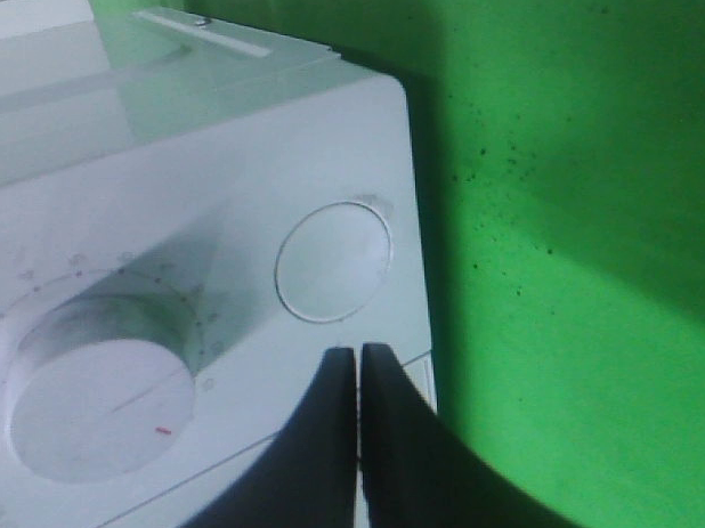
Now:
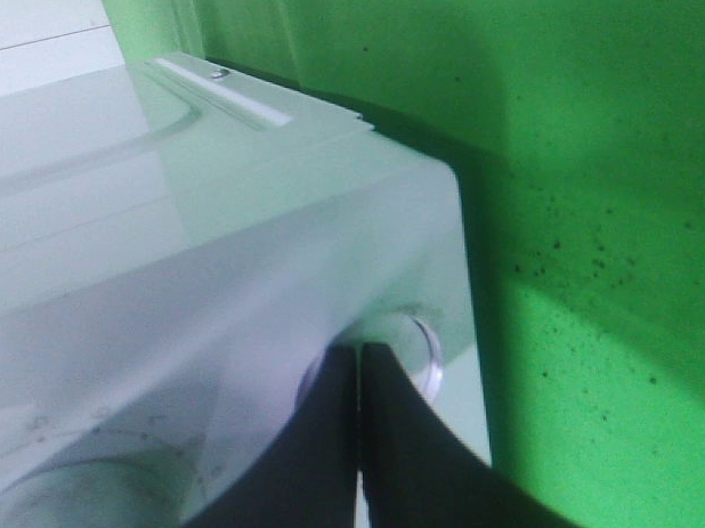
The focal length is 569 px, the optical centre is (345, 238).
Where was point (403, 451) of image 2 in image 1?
on the gripper
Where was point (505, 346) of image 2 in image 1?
[443, 244]
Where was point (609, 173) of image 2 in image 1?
[517, 85]
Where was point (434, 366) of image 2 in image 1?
[387, 253]
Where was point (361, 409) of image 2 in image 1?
on the gripper
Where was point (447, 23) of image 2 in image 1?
out of view
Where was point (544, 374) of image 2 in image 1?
[475, 266]
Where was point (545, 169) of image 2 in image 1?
[474, 87]
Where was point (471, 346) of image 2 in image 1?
[415, 237]
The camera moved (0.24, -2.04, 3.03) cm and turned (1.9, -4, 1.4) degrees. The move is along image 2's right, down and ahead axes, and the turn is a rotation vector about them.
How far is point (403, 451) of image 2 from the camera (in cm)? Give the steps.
In image 1: it moves with the camera, so can't triangulate
Depth by eye ≈ 7.9 cm
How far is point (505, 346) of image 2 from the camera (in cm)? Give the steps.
In image 1: (443, 244)
Lens distortion: small
Without the rotation = (443, 244) rotated by (-1.9, 4, -1.4) degrees = (485, 260)
Disparity in y = 260 − 346 = -86 px
Pixels from centre = 260 − 238 = 22 px
Depth = (focal length × move down − pixels from centre × move ahead) / disparity = (569 × (-2.04) − 22 × 3.03) / (-86) = (-1160.76 − 66.66) / (-86) = -1227.42 / (-86) = 14.3 cm
